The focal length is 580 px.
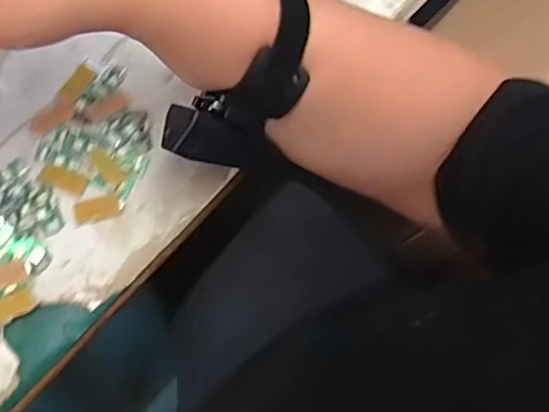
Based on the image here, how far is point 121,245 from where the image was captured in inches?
14.56

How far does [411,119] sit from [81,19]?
0.20 meters

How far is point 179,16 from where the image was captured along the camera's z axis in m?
0.28

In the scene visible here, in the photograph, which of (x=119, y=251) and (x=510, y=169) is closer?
(x=510, y=169)

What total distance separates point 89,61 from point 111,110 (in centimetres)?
4.3

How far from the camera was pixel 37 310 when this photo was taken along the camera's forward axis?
35.0 centimetres

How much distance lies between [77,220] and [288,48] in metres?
0.17

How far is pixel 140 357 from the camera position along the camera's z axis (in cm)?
106.5

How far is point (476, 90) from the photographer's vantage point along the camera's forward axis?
0.37 metres

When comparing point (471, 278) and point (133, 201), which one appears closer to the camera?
point (471, 278)

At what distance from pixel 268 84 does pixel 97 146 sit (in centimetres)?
13.1

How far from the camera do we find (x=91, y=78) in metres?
0.40

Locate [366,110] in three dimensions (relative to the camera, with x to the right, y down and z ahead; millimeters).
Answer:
(53, -57, 350)

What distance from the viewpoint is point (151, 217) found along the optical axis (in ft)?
1.24

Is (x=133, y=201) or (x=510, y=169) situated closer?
(x=510, y=169)

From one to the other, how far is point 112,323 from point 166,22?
0.86 metres

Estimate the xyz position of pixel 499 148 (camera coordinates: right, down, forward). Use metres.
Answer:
(0.122, -0.033, 0.343)

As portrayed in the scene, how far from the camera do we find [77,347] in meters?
0.35

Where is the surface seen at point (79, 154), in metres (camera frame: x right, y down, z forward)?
(-0.132, -0.034, 0.378)

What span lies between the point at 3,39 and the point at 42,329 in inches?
7.11

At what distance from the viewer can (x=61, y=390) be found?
991mm
